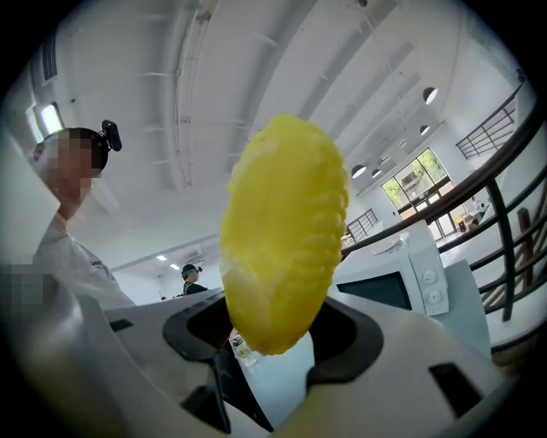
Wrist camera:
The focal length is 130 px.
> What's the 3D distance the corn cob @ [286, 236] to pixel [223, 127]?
approx. 2.72 meters
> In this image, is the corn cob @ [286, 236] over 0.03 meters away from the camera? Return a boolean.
true
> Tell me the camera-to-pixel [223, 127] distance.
approx. 1.94 meters
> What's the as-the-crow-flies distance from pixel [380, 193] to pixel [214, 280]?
approx. 8.87 meters
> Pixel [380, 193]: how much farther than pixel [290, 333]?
approx. 5.21 meters
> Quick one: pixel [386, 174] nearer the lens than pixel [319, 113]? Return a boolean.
false
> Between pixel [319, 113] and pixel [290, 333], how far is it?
approx. 4.02 meters
